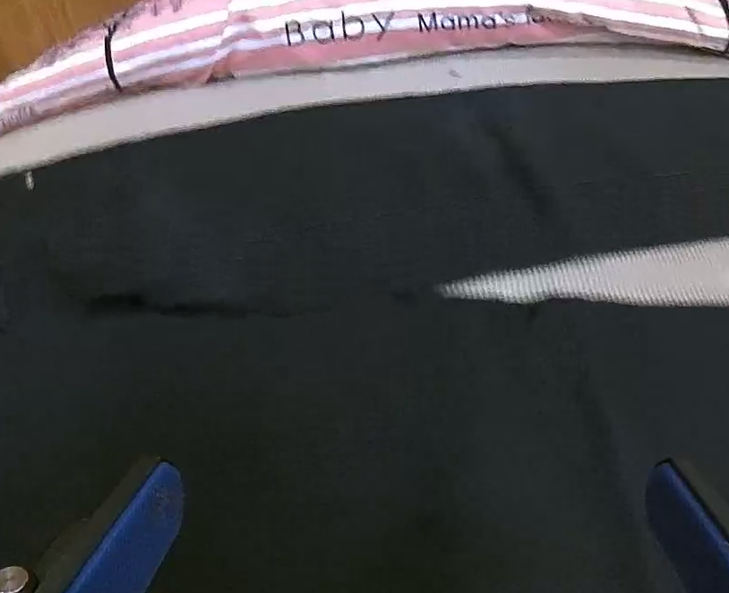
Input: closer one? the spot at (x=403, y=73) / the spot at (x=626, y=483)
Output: The spot at (x=626, y=483)
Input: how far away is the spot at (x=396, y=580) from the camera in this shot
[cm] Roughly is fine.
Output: 19 cm
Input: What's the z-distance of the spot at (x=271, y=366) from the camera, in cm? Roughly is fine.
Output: 27 cm
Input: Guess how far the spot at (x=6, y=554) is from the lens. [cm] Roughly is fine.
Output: 22 cm
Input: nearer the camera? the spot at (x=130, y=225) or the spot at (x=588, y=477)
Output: The spot at (x=588, y=477)
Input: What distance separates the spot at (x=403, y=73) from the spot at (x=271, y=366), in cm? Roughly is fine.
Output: 29 cm
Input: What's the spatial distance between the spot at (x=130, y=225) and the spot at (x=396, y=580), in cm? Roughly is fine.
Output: 29 cm
